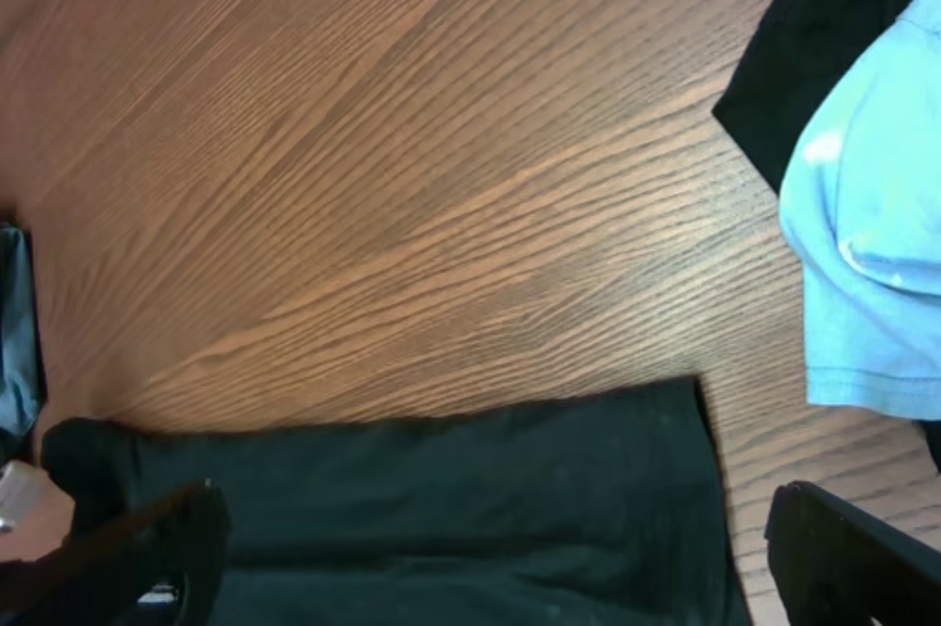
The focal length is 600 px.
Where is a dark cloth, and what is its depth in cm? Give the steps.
Location: (837, 4)
Edges: (767, 10), (846, 69)
Size in pixels = √((846 − 767)² + (69 − 10)²) = 99 px
Physical size ≈ 4.3 cm
Depth = focal length × physical size ÷ size in pixels = 600 × 4.3 ÷ 99 = 26.1 cm
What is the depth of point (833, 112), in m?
0.24
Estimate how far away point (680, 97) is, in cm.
28.4
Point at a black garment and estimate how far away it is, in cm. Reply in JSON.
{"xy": [520, 515], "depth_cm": 33.2}
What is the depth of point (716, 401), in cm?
28.3
